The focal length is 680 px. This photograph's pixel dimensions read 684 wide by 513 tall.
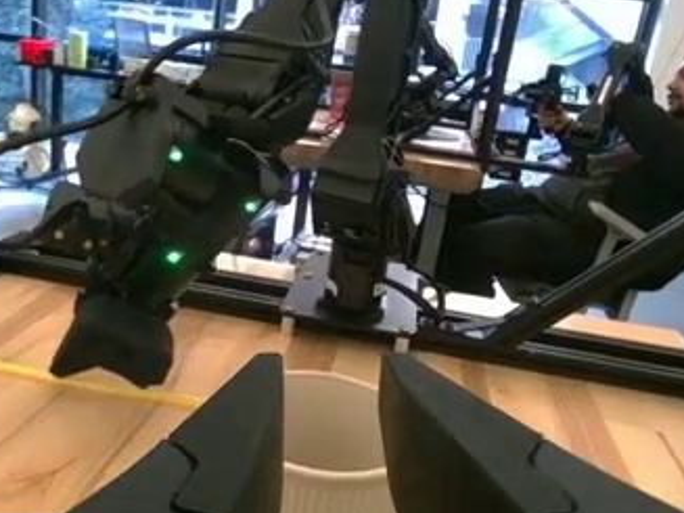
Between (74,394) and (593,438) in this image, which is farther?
(593,438)

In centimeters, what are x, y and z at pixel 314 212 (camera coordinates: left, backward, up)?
(2.6, -61.6, 4.0)

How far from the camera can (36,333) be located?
0.553 meters

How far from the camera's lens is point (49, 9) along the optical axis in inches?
163.12

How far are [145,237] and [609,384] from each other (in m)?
0.442

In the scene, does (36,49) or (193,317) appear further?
(36,49)

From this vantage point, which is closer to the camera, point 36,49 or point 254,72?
point 254,72

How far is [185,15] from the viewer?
411.4 centimetres

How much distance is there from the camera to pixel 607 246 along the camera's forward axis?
2.037m

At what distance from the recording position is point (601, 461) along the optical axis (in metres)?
0.502

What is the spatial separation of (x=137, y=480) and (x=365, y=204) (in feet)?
1.727

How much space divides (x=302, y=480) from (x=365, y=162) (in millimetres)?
375

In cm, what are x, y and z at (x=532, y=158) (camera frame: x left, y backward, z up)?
(-59.6, -222.4, 31.1)

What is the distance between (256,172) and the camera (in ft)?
1.405

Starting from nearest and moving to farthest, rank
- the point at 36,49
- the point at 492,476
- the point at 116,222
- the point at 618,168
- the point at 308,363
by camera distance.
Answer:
1. the point at 492,476
2. the point at 116,222
3. the point at 308,363
4. the point at 618,168
5. the point at 36,49

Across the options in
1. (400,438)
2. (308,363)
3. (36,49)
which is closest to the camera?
(400,438)

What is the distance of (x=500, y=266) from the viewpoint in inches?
80.07

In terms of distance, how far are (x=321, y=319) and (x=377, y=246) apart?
0.281ft

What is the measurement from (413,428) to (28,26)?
15.568ft

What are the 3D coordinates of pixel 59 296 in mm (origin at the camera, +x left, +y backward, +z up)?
(276, -637, -39)

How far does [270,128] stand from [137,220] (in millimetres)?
102

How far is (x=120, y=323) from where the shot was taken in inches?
16.38

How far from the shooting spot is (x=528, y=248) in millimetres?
2024
